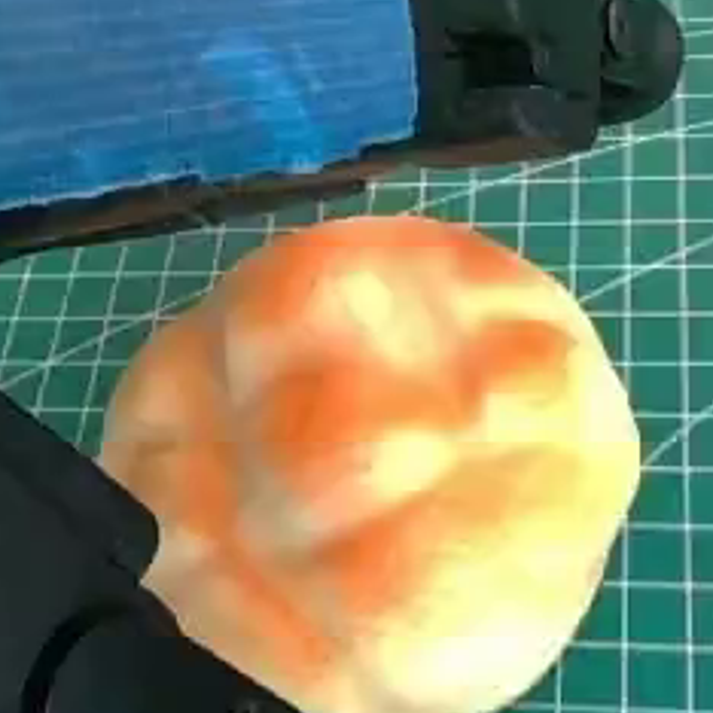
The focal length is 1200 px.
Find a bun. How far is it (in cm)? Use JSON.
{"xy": [376, 470], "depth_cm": 14.8}
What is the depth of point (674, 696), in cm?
18.0
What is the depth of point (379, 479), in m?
0.148
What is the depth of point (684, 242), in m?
0.219
